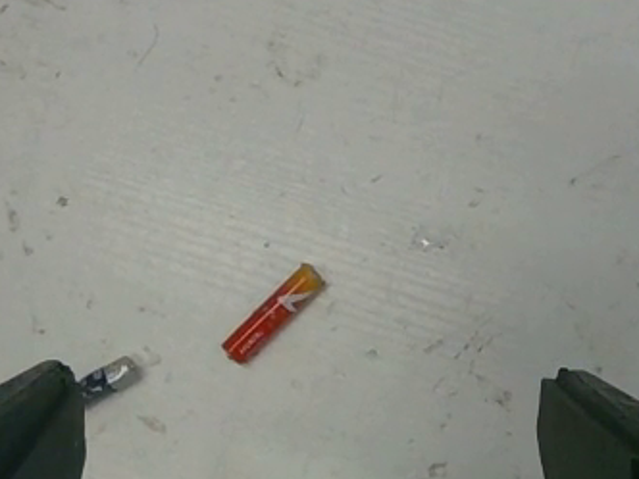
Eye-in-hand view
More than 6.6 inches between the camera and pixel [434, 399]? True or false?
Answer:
true
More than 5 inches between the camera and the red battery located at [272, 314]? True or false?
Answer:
true
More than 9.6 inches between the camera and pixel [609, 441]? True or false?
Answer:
false
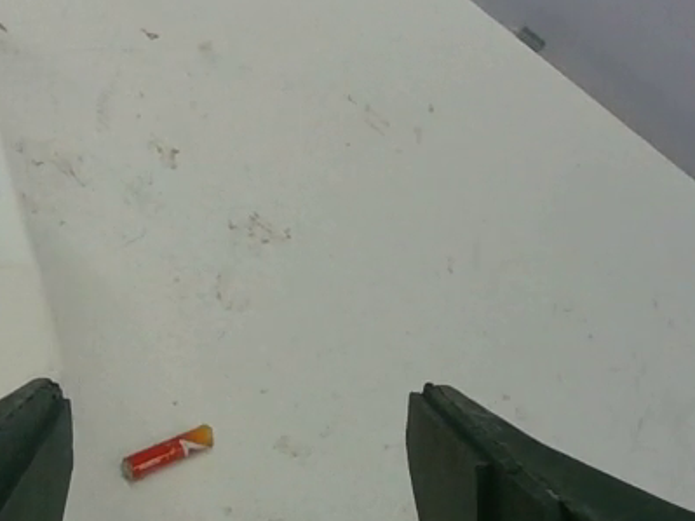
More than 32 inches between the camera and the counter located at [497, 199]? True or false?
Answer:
false
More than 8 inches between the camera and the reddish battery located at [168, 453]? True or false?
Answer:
true
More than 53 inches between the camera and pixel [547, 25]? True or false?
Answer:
false
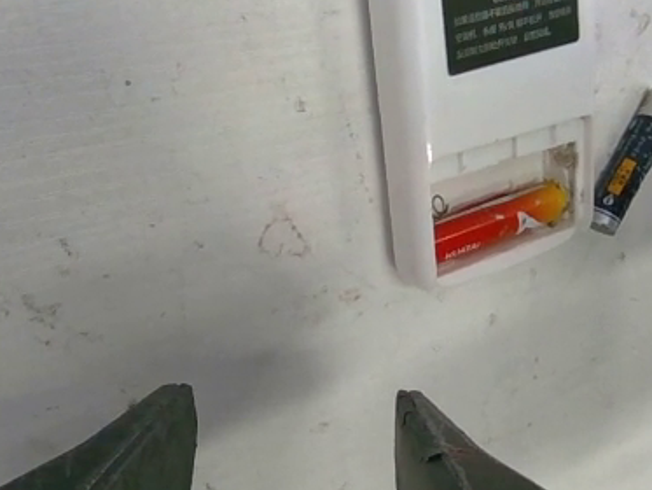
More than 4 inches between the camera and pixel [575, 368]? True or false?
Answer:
true
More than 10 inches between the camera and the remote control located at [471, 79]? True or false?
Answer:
false
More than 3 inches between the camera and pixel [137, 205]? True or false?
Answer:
true
